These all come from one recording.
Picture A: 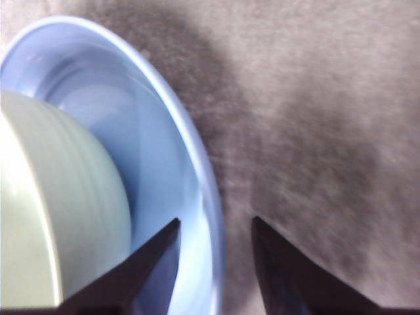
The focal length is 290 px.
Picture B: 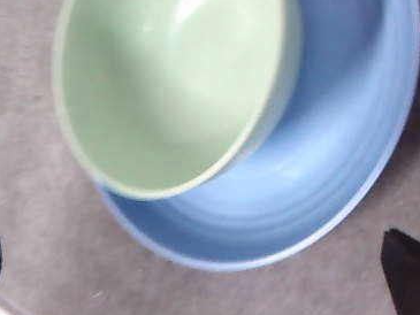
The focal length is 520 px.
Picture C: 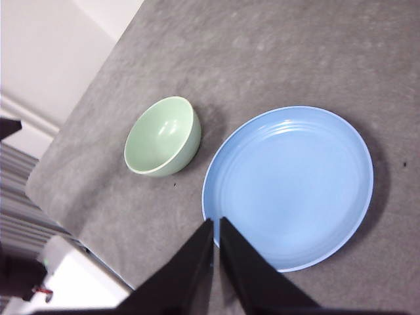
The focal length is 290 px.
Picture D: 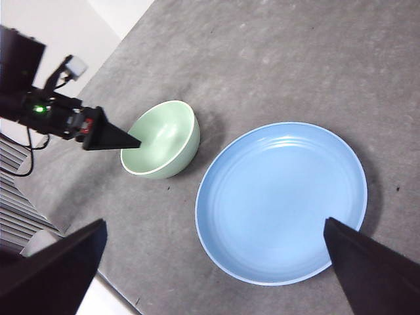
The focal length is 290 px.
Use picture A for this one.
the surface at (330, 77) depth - 0.098 m
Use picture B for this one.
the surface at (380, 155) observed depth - 0.209 m
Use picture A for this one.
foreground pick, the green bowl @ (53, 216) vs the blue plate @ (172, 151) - The green bowl
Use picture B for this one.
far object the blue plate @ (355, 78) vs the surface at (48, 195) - The surface at (48, 195)
